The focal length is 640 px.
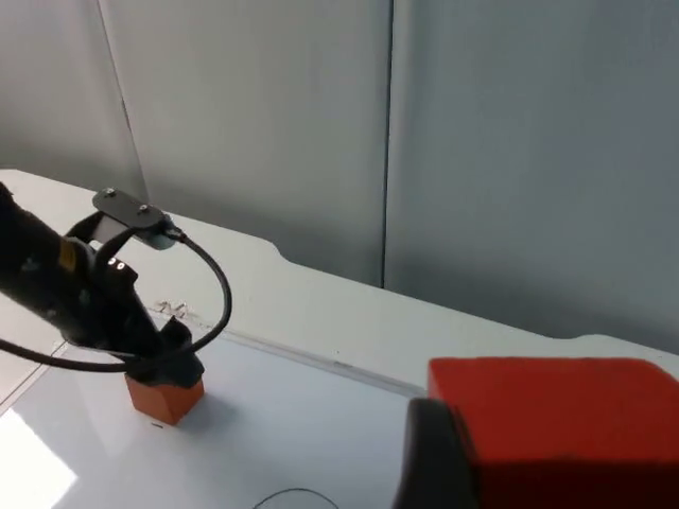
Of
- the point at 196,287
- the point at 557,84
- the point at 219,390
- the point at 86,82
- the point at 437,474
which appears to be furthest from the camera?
the point at 86,82

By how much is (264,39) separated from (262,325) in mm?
315

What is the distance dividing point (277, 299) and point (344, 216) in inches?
5.59

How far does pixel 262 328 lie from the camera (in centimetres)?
72.5

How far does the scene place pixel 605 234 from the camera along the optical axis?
26.54 inches

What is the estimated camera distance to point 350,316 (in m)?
0.739

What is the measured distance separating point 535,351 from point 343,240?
0.284 m

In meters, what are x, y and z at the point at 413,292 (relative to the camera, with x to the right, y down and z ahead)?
(0.097, 0.025, 0.844)

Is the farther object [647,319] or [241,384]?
[647,319]

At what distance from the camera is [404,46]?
0.643 metres

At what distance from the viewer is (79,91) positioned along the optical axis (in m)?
0.898

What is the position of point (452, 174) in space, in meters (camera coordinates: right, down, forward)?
(0.125, -0.109, 0.709)

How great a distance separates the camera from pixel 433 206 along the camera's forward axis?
2.453 feet

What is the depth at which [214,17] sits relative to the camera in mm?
724

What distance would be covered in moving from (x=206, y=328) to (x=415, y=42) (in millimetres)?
373

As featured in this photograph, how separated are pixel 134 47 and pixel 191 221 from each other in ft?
0.752

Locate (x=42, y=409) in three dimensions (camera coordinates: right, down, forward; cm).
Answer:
(-28.7, 13.3, 63.3)

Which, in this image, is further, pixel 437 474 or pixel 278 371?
pixel 278 371

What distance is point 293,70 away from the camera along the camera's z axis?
2.361ft

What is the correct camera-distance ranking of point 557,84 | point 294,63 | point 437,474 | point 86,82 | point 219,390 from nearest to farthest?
point 437,474 < point 557,84 < point 219,390 < point 294,63 < point 86,82

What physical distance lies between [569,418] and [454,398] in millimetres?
21

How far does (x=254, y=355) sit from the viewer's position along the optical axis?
684 mm

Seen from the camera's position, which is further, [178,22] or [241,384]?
[178,22]
